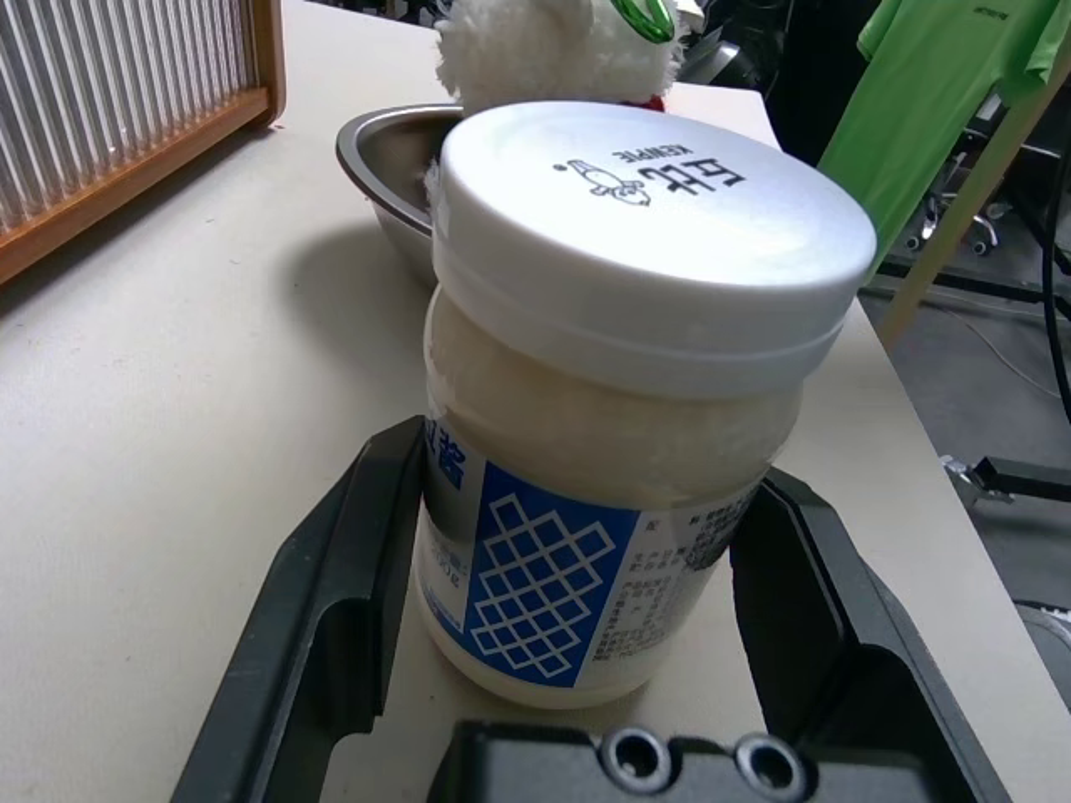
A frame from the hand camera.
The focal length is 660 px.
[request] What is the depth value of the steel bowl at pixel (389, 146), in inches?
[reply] 9.7 in
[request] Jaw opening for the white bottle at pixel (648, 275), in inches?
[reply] 1.8 in
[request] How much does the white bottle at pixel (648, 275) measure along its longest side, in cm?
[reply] 9.7 cm
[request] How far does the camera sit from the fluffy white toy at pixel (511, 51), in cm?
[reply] 18.9 cm
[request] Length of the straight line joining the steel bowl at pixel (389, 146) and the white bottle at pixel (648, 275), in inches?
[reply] 8.5 in
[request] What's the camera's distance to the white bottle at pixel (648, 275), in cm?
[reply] 6.1 cm
